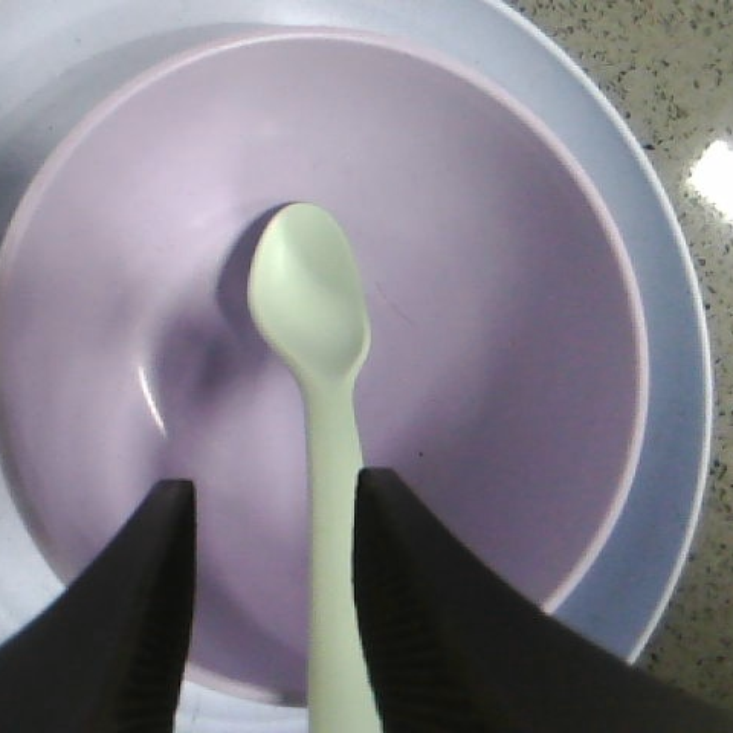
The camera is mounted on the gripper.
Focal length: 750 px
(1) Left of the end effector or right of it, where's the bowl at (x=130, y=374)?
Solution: Confirmed: left.
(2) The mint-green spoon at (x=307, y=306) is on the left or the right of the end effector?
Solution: Should be right.
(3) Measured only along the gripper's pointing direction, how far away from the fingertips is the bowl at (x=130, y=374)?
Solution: Close to 7.6 cm.
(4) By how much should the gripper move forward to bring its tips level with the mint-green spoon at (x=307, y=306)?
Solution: 8.3 cm in the pointing direction.
